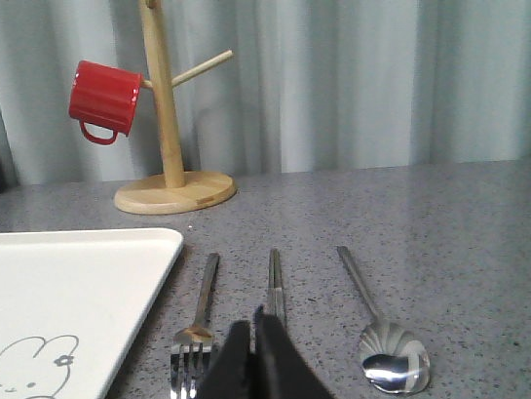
The position of the handle at pixel (202, 317), relative to the spoon at pixel (394, 358) in the camera's left/right, up/down and forward/back directions, is 0.109 m to the left, 0.009 m up and 0.066 m forward.
Left/right direction to push the spoon at pixel (394, 358) to the fork at pixel (193, 348): left.
For the white plate at pixel (43, 311) to be centred across the width of the image, it must move to the right.
